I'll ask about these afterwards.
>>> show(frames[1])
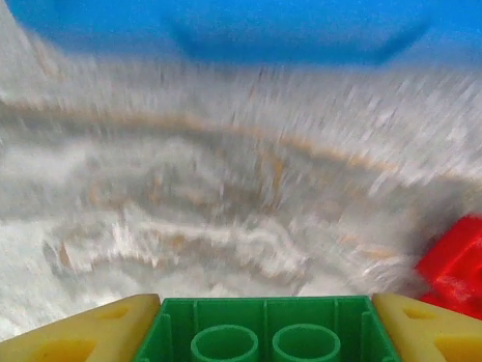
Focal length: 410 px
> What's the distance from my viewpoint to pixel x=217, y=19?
108 mm.
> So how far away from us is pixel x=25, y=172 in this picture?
167 mm.
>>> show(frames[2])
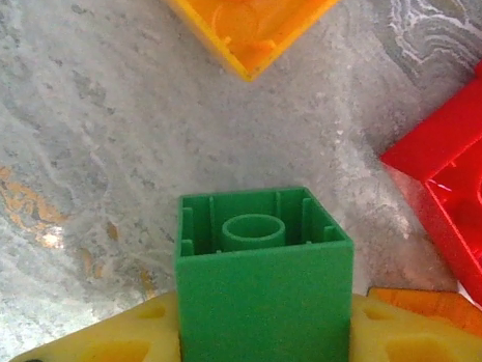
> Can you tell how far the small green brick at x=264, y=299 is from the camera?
71 mm.
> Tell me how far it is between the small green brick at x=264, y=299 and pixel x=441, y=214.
44 mm.
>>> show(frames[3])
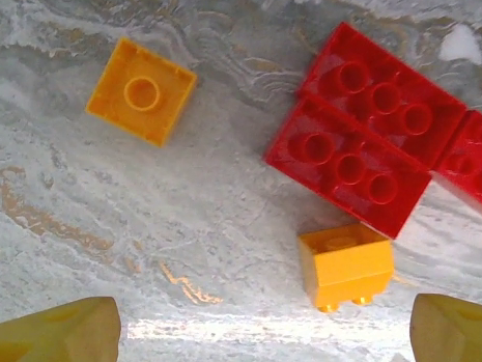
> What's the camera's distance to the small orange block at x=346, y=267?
158 mm.
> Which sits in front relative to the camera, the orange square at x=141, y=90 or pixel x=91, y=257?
The orange square at x=141, y=90.
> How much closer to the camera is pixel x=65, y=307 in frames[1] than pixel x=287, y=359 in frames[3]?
27 mm.
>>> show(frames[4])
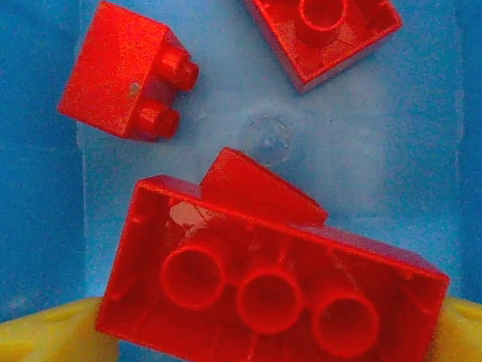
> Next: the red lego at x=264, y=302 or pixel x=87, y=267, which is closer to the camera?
The red lego at x=264, y=302.
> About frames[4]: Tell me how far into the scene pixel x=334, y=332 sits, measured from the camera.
80 mm.
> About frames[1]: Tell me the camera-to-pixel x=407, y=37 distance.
114 mm.
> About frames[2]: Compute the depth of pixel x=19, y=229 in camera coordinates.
93 mm.
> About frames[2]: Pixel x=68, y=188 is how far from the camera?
92 mm.
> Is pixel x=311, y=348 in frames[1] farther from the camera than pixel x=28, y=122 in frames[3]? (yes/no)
No.
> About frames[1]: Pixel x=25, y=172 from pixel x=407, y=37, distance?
150 mm.
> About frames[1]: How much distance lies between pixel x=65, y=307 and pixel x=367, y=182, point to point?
132 mm.
